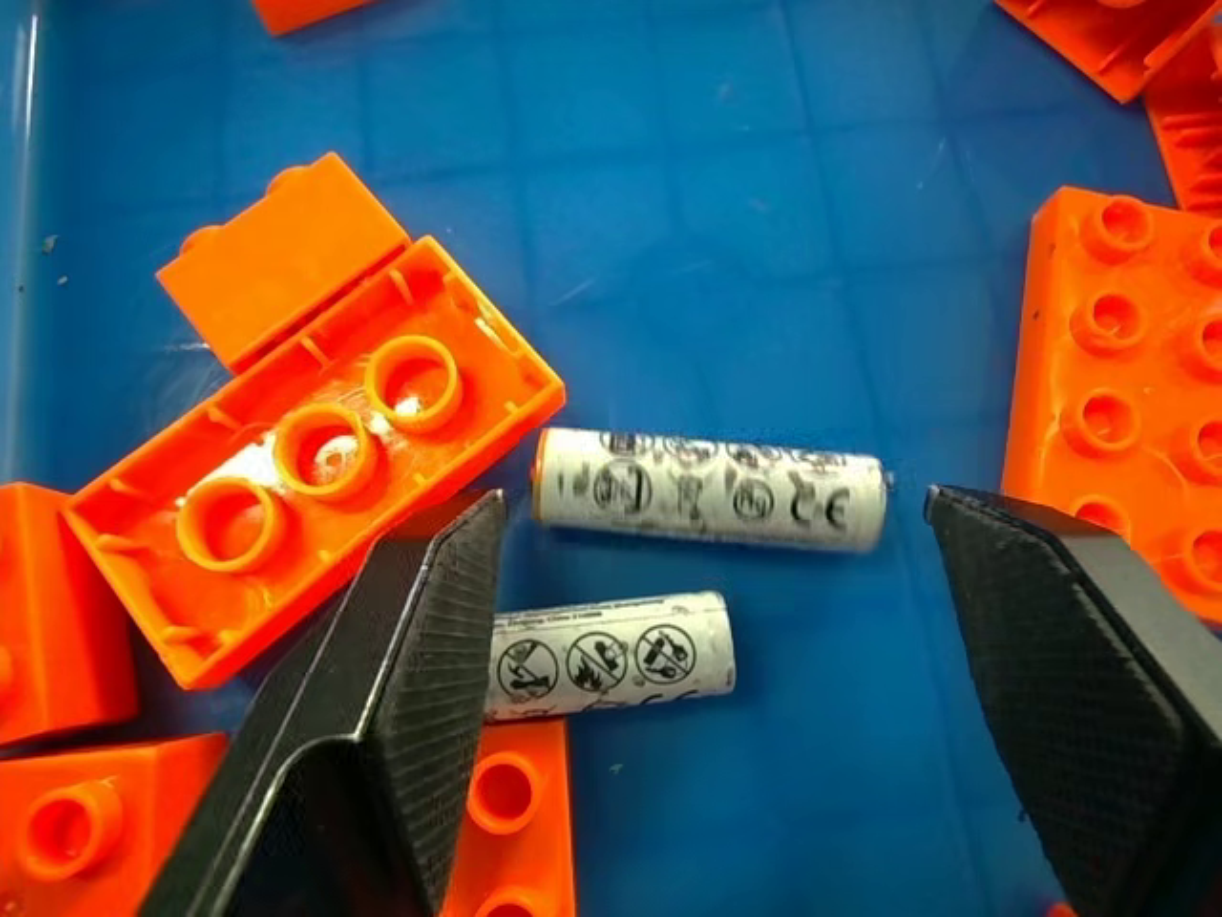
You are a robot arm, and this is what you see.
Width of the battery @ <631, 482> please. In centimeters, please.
1.5 cm

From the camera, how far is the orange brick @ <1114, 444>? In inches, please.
4.2 in

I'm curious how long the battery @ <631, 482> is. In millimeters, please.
51 mm

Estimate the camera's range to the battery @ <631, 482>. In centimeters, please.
10.8 cm

